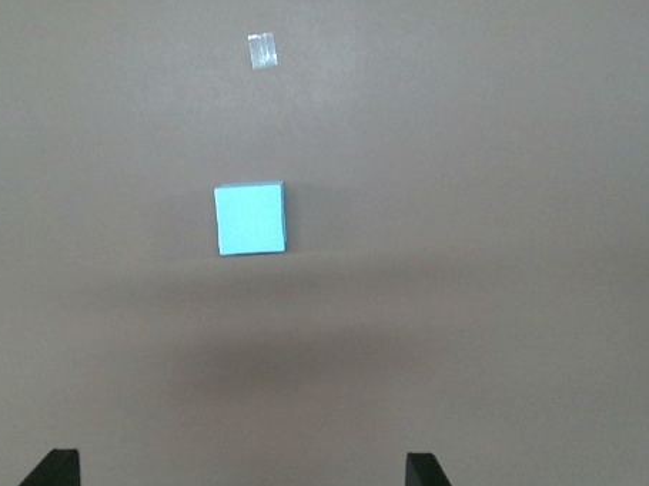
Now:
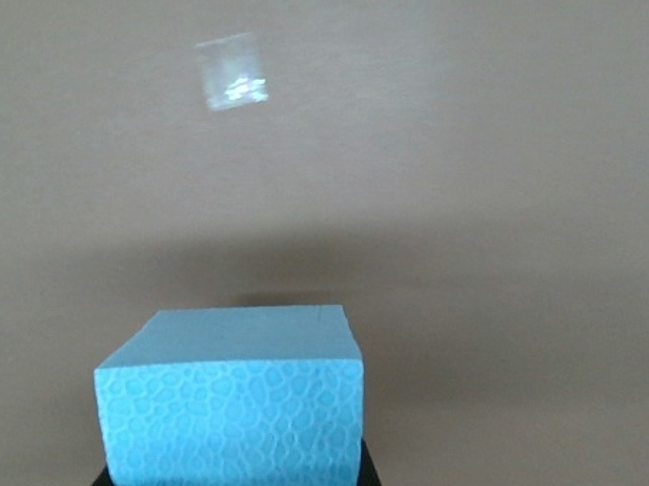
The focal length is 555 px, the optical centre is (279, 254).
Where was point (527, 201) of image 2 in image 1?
[397, 118]
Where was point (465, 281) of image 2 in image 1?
[368, 155]
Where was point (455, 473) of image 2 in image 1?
[361, 252]
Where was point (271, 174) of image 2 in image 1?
[279, 99]
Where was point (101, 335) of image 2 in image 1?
[194, 175]
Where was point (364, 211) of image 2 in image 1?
[321, 119]
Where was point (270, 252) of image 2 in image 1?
[276, 137]
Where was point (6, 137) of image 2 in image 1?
[155, 76]
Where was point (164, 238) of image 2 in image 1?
[227, 128]
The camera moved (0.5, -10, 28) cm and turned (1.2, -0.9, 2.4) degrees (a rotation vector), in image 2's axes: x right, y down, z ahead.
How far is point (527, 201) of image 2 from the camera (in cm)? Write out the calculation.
Match in image 1: (397, 118)
Lens distortion: small
With the camera's turn undone = (397, 118) rotated by (-1.2, 0.9, -2.4) degrees = (400, 125)
Parallax in x = 400 − 527 = -127 px
Pixels from centre = 400 − 279 = 121 px
Depth = (focal length × move right − pixels from centre × move ahead) ÷ parallax = (555 × 0.5 − 121 × 28) ÷ (-127) = (277.5 − 3388) ÷ (-127) = -3110.5 ÷ (-127) = 24.5 cm
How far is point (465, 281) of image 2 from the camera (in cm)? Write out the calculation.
Match in image 1: (368, 155)
Lens distortion: small
With the camera's turn undone = (368, 155) rotated by (-1.2, 0.9, -2.4) degrees = (373, 163)
Parallax in y = 163 − 281 = -118 px
Pixels from centre = 163 − 254 = -91 px
Depth = (focal length × move down − pixels from centre × move ahead) ÷ parallax = (555 × (-10) − (-91) × 28) ÷ (-118) = (-5550 − (-2548)) ÷ (-118) = -3002 ÷ (-118) = 25.4 cm
